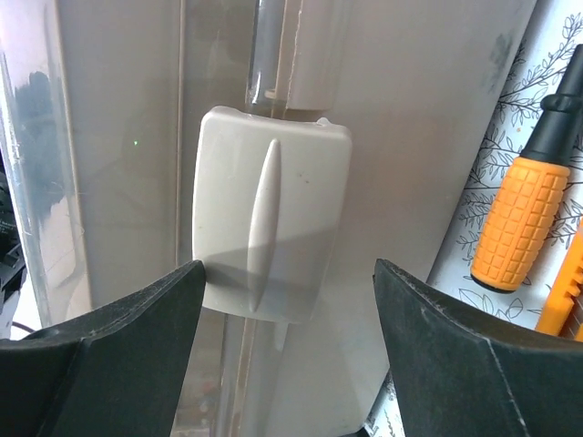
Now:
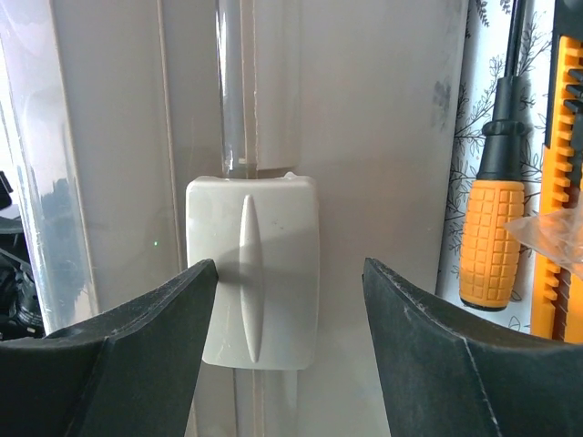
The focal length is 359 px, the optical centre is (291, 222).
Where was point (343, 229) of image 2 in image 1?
[364, 187]
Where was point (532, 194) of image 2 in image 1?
[576, 182]
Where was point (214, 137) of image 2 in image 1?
[236, 58]
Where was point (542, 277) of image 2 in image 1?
[571, 272]
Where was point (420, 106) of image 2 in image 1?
[474, 60]
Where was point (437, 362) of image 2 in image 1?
on the gripper
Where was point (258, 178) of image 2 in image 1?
[286, 120]
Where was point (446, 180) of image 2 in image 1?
[477, 148]
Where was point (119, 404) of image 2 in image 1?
on the gripper
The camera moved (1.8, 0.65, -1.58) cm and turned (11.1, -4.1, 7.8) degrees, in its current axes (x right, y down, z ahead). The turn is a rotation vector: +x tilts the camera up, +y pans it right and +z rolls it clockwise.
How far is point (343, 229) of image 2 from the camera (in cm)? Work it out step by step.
In image 1: (364, 187)
Lens distortion: small
Corrected for the turn = (364, 187) rotated by (-11.1, 4.1, -7.8) degrees = (390, 245)
Parallax in x = 390 - 343 = 47 px
Pixels from centre = 390 - 291 = 99 px
Depth = (focal length * move right - pixels from centre * move ahead) / parallax = (359 * 1.8 - 99 * (-1.58)) / 47 = (646.2 - (-156.42)) / 47 = 802.62 / 47 = 17.1 cm
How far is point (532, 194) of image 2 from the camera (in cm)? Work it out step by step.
In image 1: (576, 182)
Lens distortion: small
Corrected for the turn = (576, 182) rotated by (-11.1, 4.1, -7.8) degrees = (612, 209)
Parallax in x = 612 - 532 = 80 px
Pixels from centre = 612 - 291 = 321 px
Depth = (focal length * move right - pixels from centre * move ahead) / parallax = (359 * 1.8 - 321 * (-1.58)) / 80 = (646.2 - (-507.18)) / 80 = 1153.38 / 80 = 14.4 cm
